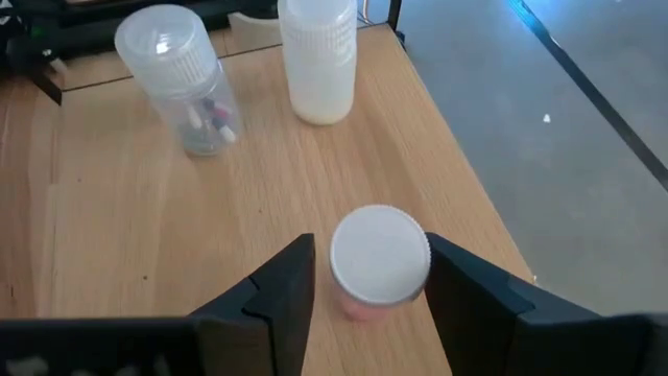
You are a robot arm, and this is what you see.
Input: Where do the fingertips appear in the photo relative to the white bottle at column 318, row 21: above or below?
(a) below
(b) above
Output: (a) below
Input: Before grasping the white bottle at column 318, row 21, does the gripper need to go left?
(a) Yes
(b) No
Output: (a) Yes
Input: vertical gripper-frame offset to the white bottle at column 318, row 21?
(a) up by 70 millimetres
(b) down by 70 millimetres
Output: (a) up by 70 millimetres
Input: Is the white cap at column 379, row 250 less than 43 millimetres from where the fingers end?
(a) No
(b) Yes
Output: (b) Yes
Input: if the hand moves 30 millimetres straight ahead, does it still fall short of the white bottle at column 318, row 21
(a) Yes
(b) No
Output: (a) Yes
